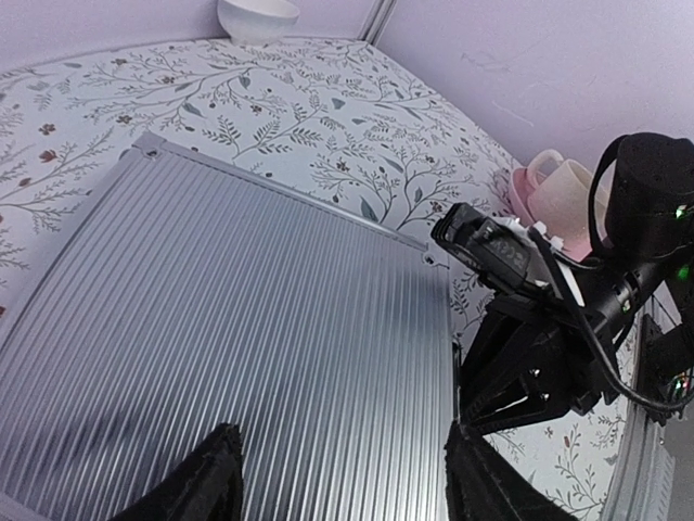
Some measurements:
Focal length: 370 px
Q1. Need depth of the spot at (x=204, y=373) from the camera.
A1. 129mm

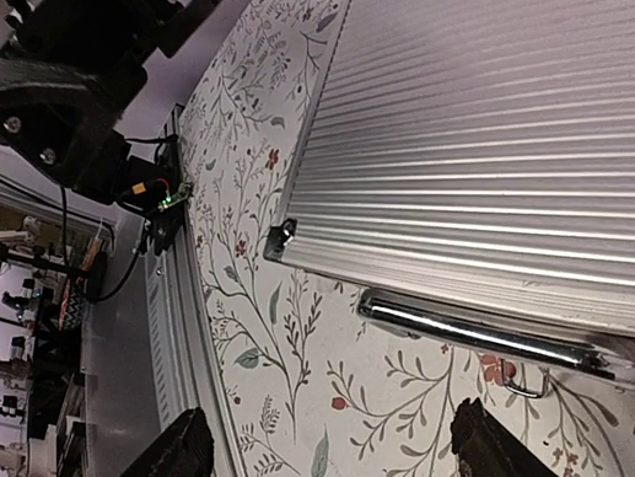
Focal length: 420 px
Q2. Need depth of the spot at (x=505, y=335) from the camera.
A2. 98mm

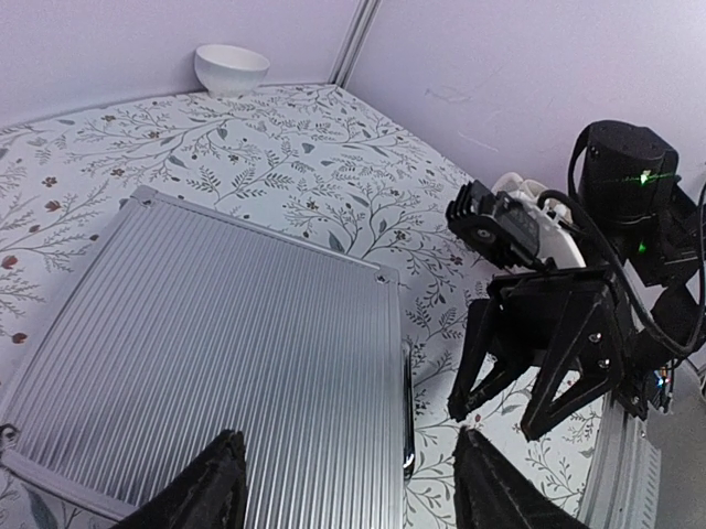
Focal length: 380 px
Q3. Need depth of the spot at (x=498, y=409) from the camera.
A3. 299mm

